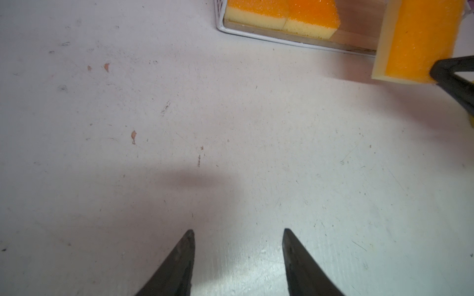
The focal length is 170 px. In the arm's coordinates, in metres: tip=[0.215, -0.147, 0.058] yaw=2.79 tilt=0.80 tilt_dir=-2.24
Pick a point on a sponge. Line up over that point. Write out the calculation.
Sponge: at (264, 13)
Going straight down, the gripper lands at: (218, 226)
Gap right in the image ≈ 0.035 m
Gap up in the image ≈ 0.194 m
Image right, in the arm's axes = (cos(yaw), sin(yaw)) = (cos(2.79), sin(2.79)) = (-0.939, 0.344)
Image up, in the arm's axes = (-sin(yaw), cos(yaw)) = (-0.344, -0.939)
Move = gap right * image right + gap up * image up = 0.035 * (-0.939, 0.344) + 0.194 * (-0.344, -0.939) = (-0.100, -0.170) m
Target = tip + move = (0.215, -0.147) + (-0.100, -0.170) = (0.115, -0.317) m
Length of the move = sqrt((-0.100)^2 + (-0.170)^2) = 0.197 m
Lined up before the move (within 0.02 m)? 0.197 >= 0.02, so no
